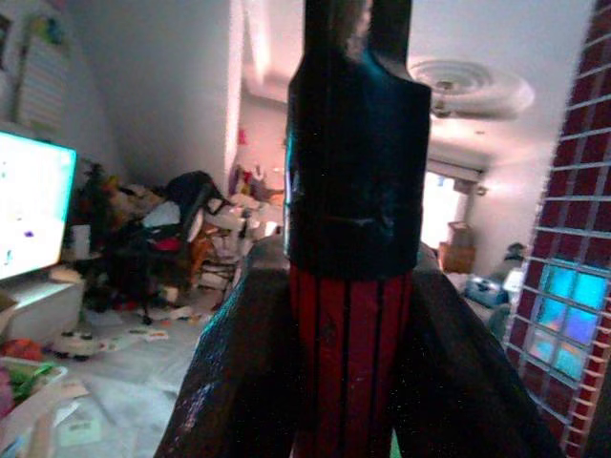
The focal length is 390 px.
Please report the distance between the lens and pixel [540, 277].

58.9 cm from the camera.

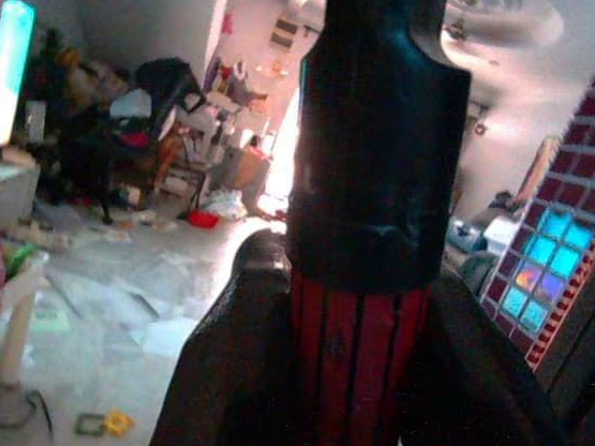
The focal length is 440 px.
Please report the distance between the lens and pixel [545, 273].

67.5 cm from the camera.

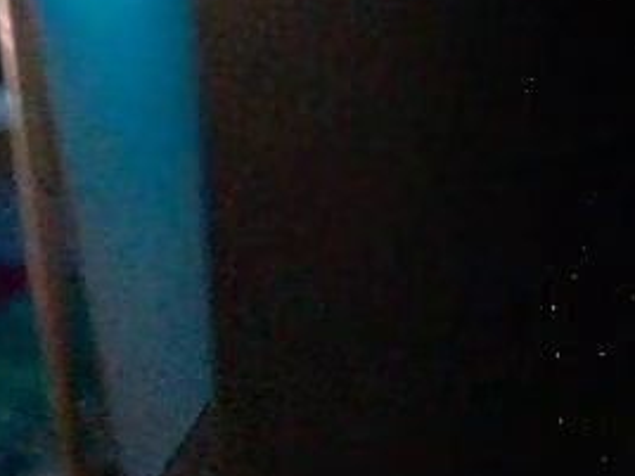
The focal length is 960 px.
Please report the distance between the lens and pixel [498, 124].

4.3 cm from the camera.

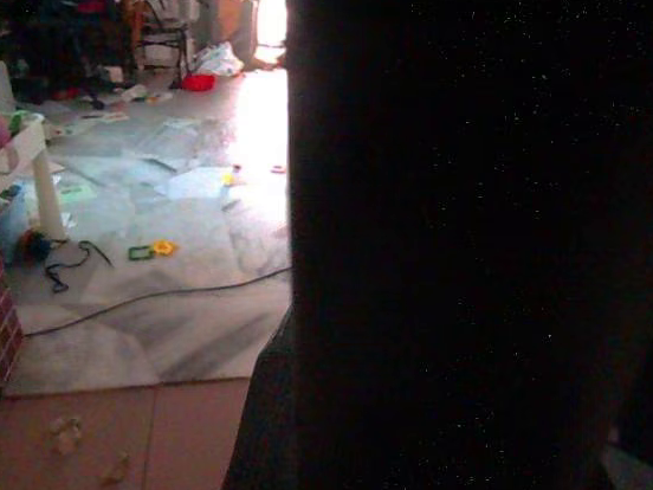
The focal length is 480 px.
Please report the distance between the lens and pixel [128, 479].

86.0 cm from the camera.

